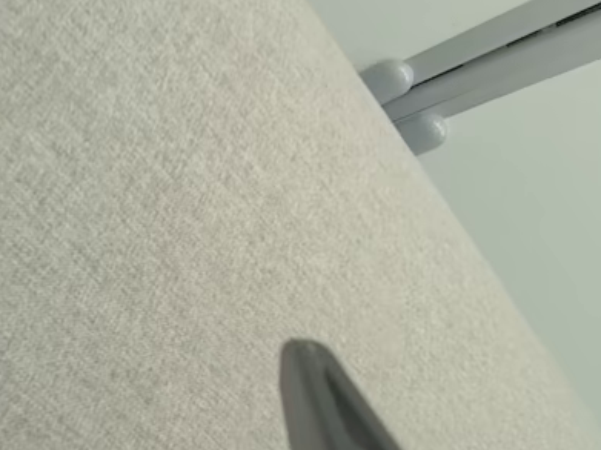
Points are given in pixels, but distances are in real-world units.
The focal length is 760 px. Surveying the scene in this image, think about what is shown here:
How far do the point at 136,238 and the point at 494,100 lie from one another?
0.63m

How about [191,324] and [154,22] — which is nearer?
[191,324]

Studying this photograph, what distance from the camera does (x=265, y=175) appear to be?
25.5 centimetres

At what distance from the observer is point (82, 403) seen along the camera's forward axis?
164 millimetres

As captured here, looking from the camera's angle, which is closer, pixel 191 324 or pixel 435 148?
pixel 191 324

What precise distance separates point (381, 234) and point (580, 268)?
0.63 m

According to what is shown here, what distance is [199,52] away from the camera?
0.810ft

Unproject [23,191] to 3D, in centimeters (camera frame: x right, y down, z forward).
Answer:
(-6.4, -0.9, 16.9)

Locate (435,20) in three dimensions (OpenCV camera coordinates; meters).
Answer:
(0.112, -0.176, 0.732)

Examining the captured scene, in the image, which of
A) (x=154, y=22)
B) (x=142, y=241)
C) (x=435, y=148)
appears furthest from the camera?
(x=435, y=148)

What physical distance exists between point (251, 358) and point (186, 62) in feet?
0.31

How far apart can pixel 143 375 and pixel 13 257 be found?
0.149 feet

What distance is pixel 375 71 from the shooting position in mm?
771

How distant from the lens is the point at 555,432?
0.43 m

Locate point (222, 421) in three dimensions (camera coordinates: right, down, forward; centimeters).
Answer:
(-2.0, 5.3, 20.1)

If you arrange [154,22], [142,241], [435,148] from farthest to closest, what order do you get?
1. [435,148]
2. [154,22]
3. [142,241]

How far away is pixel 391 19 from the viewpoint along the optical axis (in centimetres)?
73.8

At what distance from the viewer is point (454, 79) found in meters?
0.77

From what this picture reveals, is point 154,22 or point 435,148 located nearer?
point 154,22

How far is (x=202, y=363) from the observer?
20.2 centimetres

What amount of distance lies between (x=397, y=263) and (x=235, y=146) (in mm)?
103

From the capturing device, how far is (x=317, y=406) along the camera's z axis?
3.61 inches

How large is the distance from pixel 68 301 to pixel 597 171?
72.1 cm
